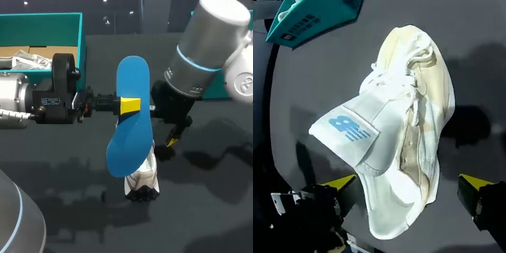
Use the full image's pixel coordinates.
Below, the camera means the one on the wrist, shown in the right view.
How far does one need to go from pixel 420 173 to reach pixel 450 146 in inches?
3.69

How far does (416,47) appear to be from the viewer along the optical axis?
0.135 meters

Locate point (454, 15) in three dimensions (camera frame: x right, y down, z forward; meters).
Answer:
(0.116, -0.193, 0.162)

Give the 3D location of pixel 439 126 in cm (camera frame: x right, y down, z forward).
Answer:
(7.0, 0.0, 15.5)

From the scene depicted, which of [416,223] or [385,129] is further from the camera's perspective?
[416,223]

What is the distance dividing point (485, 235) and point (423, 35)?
36.7 centimetres

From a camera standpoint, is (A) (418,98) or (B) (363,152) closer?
(B) (363,152)

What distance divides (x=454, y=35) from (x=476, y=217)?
24.1 cm

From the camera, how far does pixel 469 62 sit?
165 mm

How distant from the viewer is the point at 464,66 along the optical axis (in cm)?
17.0

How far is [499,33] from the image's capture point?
0.127 meters

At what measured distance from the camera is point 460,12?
0.155 metres

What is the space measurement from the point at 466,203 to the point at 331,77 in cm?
34.2

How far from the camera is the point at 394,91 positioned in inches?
5.10

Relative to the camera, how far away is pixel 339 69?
29.8 cm

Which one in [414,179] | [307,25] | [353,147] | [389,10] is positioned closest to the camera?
[353,147]

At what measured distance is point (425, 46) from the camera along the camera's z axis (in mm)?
131
